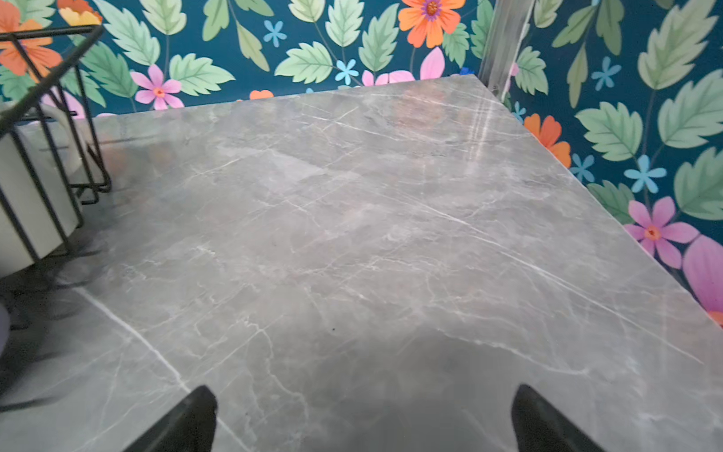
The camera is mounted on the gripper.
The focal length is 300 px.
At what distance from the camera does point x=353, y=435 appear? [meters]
approximately 0.152 m
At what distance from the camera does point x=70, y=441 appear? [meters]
approximately 0.150 m
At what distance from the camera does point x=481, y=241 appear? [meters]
approximately 0.233 m
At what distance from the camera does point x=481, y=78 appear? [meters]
approximately 0.438 m
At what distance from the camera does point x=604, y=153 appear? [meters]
approximately 0.309 m
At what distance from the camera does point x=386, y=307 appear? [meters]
approximately 0.198 m
